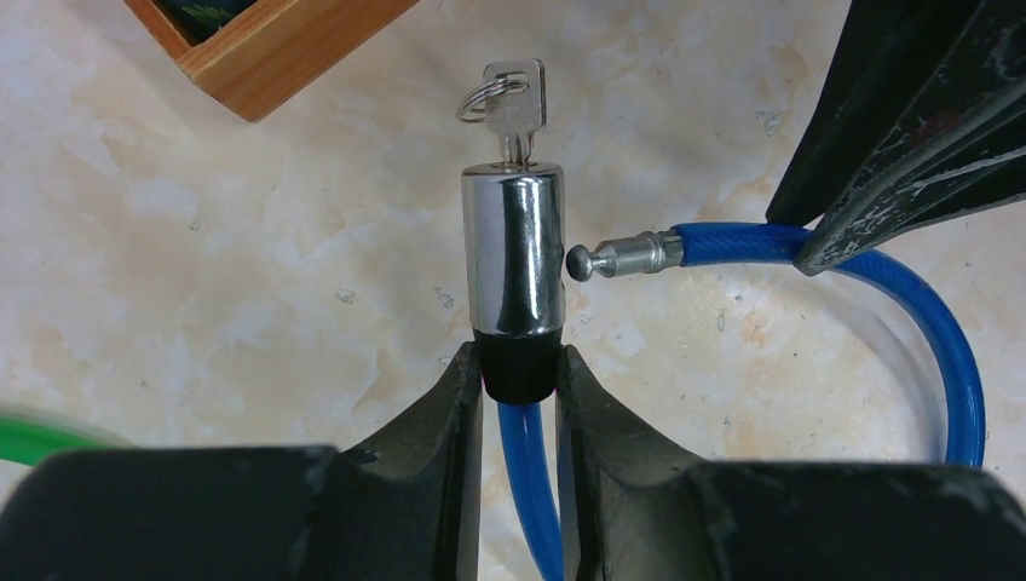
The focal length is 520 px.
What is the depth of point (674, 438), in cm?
22.1
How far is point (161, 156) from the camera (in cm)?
19.6
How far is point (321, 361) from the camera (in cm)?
20.5
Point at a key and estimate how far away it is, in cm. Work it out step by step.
Position in the image: (514, 109)
Edge pixels: (485, 113), (545, 110)
Apparent span = √((545 − 485)² + (113 − 110)²) = 60 px
True span ≈ 1.5 cm
Depth = focal length × true span ÷ apparent span = 520 × 1.5 ÷ 60 = 13.0 cm
